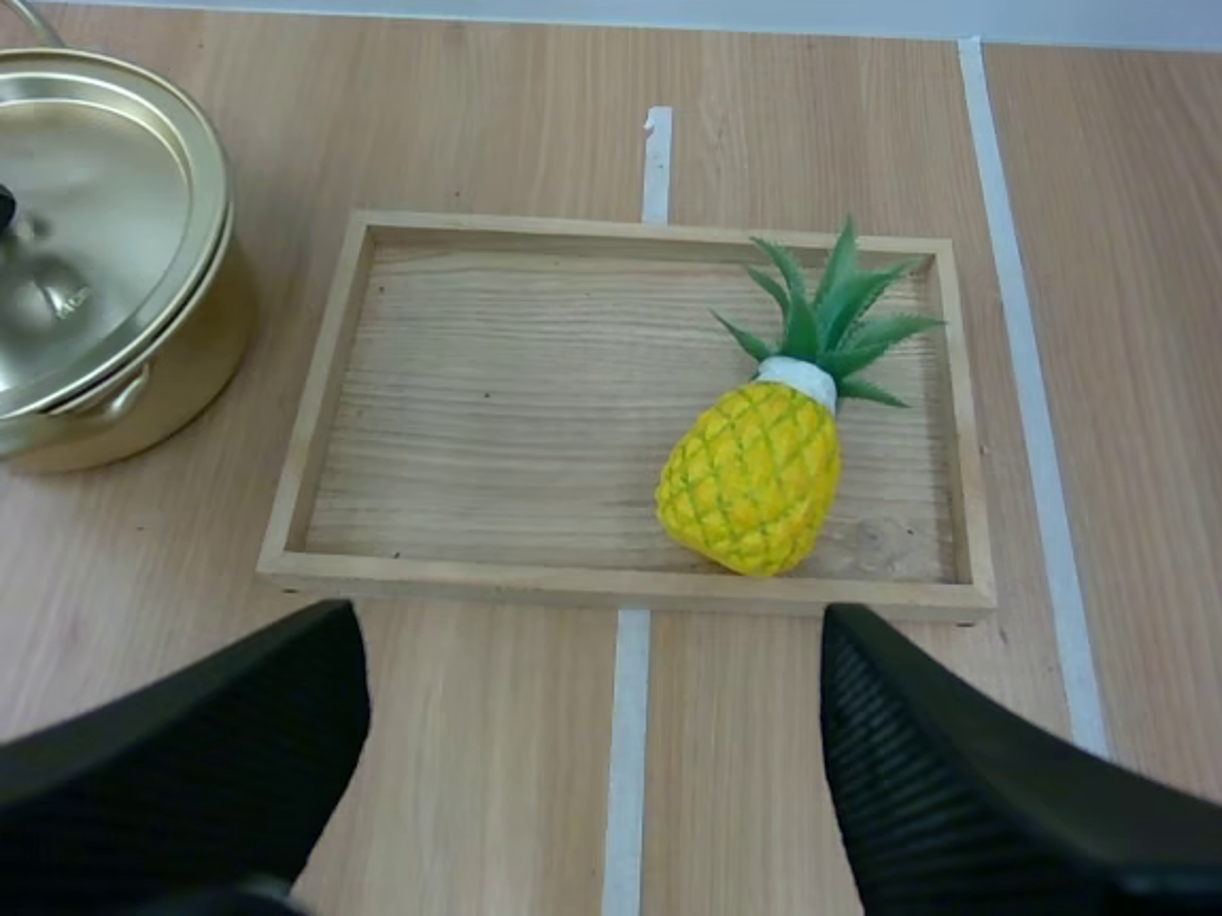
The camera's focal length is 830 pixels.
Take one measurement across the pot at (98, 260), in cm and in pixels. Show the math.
Actual size ≈ 15.6 cm
Opposite edges: (127, 62), (127, 458)
Apparent size = 458 - 62 = 396 px
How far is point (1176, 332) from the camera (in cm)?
36.9
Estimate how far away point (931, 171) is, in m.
0.405
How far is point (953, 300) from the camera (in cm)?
34.6
